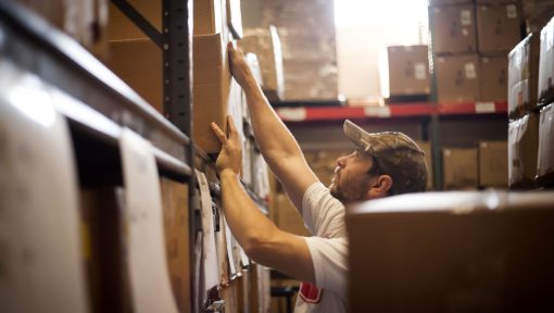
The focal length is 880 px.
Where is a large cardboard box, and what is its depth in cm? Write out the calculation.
Location: (213, 91)
Edge pixels: (210, 35), (216, 152)
Apparent size = sqrt((216 - 210)^2 + (152 - 35)^2) = 117 px
Actual size ≈ 34.6 cm
Distance = focal length * actual size / apparent size = 880 * 34.6 / 117 = 260.2 cm
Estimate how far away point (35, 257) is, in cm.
152.2
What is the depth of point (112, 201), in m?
1.777
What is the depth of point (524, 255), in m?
1.882
